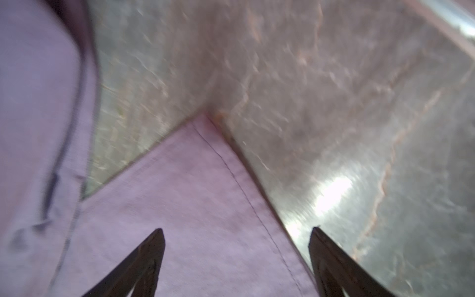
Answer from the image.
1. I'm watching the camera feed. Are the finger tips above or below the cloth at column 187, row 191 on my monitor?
Below.
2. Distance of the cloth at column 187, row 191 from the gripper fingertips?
0.080 metres.
